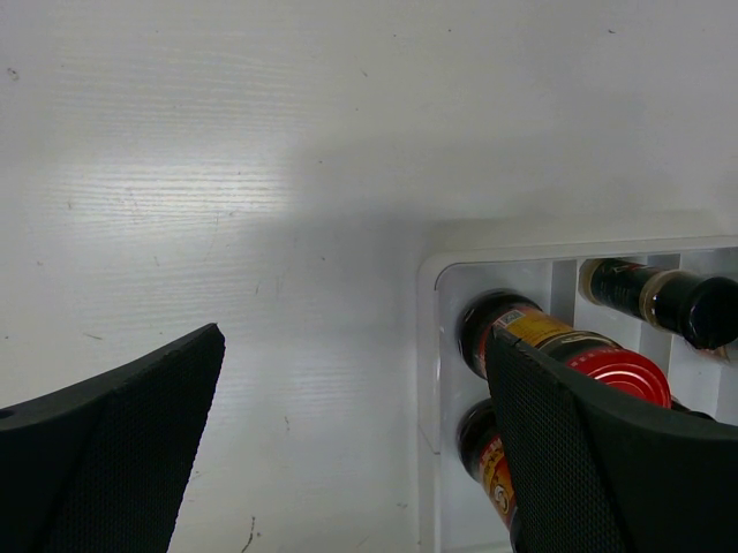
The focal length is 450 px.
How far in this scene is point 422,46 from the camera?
299mm

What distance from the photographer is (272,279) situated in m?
0.31

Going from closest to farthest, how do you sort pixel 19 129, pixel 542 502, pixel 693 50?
pixel 542 502, pixel 19 129, pixel 693 50

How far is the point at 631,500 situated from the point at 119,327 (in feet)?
1.04

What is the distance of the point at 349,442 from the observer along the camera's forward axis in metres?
0.35

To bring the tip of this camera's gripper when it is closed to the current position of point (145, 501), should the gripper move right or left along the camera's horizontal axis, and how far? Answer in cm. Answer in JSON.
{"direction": "left", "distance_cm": 4.2}

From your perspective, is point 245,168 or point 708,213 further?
point 708,213

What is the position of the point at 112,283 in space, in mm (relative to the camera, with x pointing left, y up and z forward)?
(170, -2, 299)

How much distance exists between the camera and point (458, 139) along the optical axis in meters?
0.32

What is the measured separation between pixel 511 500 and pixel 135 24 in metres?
0.37

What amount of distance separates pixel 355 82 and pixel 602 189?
0.20 meters

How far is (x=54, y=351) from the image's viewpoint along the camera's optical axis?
302mm

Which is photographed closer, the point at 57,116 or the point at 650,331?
the point at 57,116

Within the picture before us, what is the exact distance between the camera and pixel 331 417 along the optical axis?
0.34 meters

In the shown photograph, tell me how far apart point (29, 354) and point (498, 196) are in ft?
1.12

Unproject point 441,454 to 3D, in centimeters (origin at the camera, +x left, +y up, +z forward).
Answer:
(-5.7, -13.8, 35.8)

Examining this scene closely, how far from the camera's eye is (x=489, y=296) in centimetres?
32.6

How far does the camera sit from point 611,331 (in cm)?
35.9

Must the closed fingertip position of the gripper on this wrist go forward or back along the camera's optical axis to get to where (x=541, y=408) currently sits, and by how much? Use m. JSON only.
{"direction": "back", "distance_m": 0.053}

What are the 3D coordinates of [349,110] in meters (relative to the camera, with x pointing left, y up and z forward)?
(0.013, 0.113, 0.300)

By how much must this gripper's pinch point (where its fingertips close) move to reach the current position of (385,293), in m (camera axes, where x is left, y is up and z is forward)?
(-0.018, 0.008, 0.179)

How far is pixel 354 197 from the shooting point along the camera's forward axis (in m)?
0.31

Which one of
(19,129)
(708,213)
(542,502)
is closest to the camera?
(542,502)

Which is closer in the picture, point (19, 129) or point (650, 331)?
point (19, 129)

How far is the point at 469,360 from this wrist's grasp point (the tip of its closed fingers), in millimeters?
188

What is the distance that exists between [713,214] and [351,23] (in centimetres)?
31.4

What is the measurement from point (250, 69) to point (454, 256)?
184 millimetres
